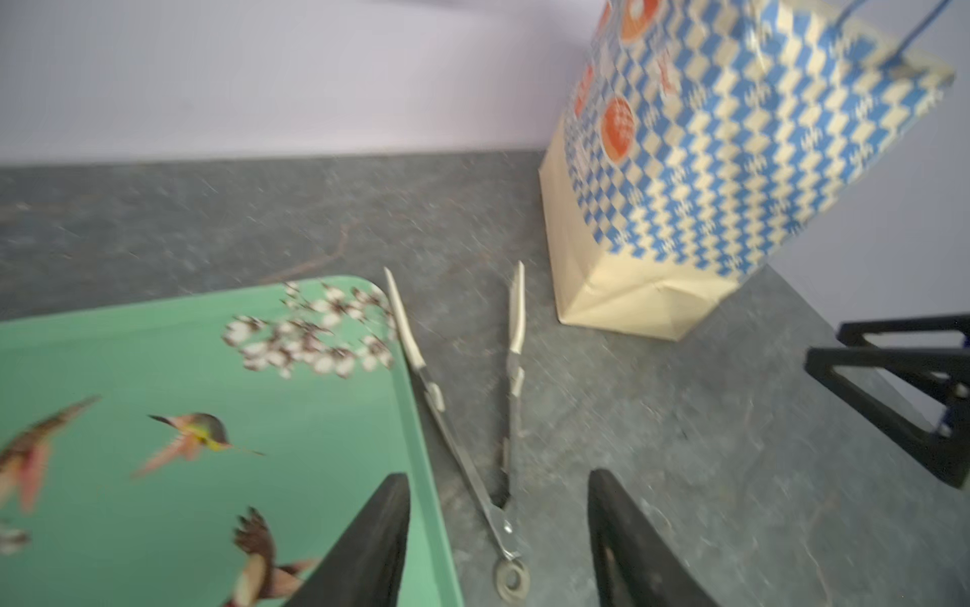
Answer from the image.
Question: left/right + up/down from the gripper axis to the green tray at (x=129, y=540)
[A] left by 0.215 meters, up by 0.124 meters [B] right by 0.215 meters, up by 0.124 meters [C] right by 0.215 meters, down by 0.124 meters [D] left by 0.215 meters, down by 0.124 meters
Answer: D

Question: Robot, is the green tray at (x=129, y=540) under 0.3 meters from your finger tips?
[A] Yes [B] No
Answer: A

